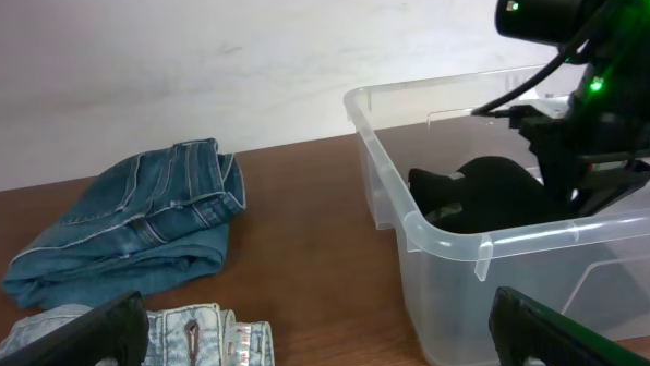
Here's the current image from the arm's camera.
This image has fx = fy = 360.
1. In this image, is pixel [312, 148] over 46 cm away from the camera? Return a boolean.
true
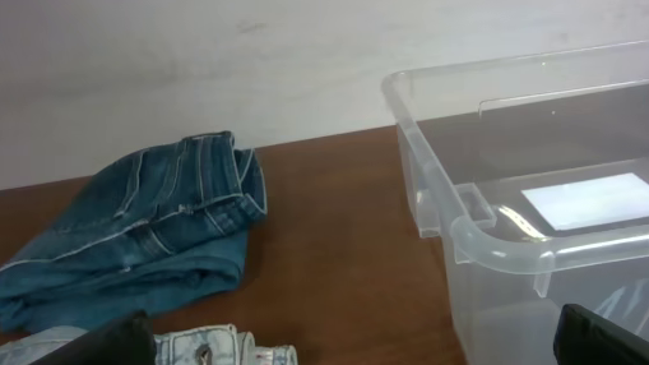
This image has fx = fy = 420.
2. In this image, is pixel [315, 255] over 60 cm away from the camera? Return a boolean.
false
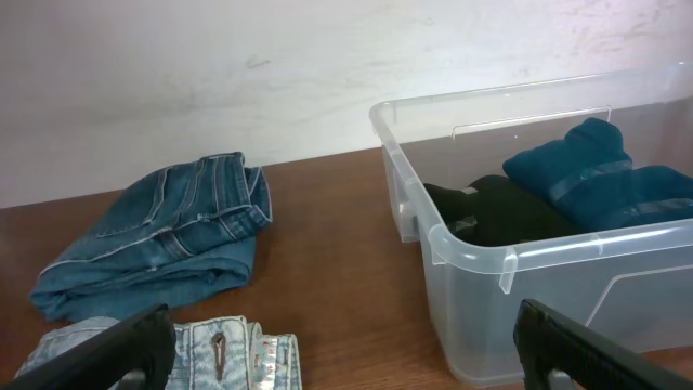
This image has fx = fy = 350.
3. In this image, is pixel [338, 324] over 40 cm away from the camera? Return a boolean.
false
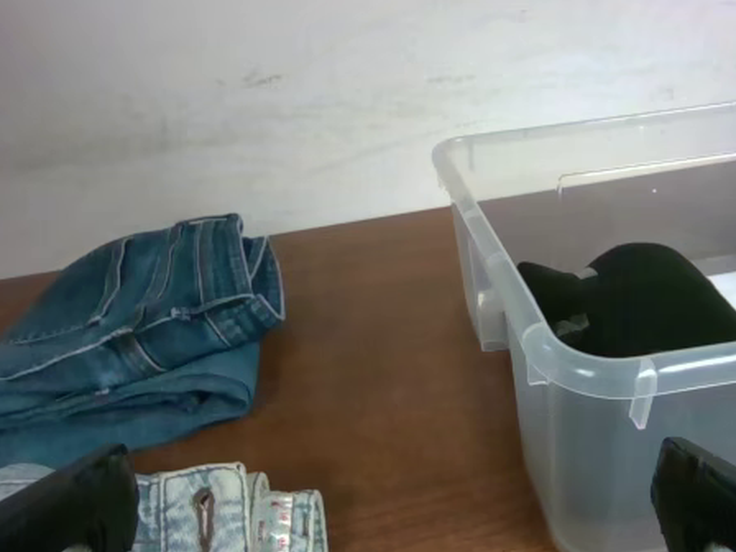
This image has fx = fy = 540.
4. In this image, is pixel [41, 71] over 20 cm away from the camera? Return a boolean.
true
